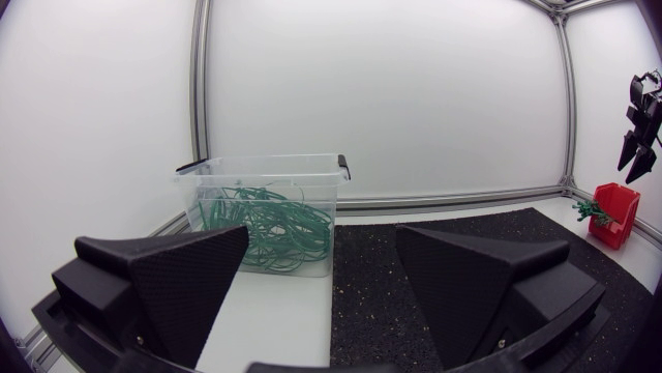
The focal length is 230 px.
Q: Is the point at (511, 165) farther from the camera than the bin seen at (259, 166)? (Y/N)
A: Y
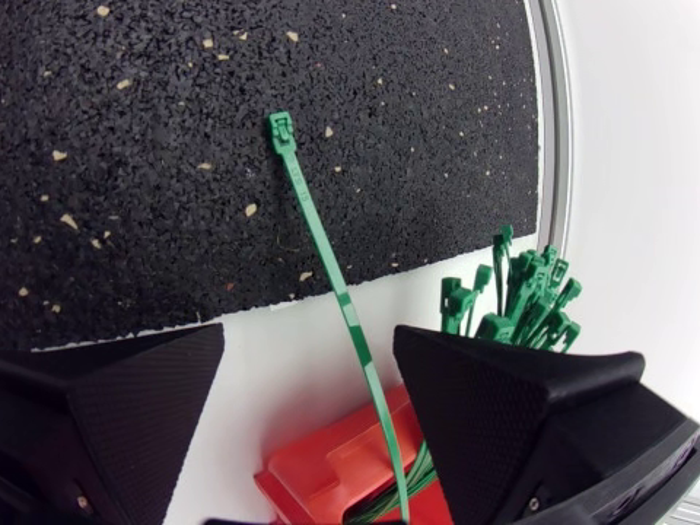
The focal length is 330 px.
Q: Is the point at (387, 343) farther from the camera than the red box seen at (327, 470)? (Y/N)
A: Y
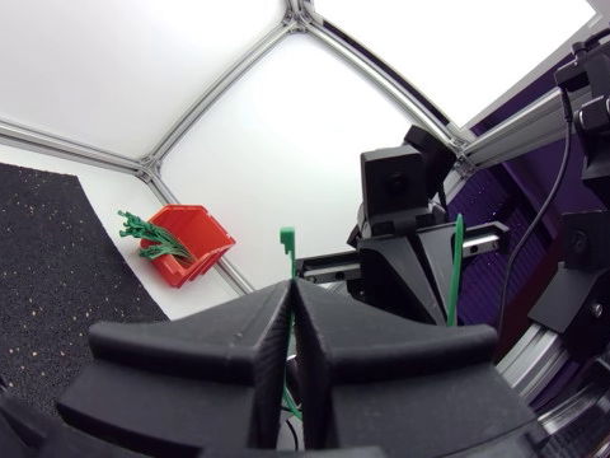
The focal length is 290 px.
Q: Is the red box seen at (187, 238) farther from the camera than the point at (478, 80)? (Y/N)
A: Y
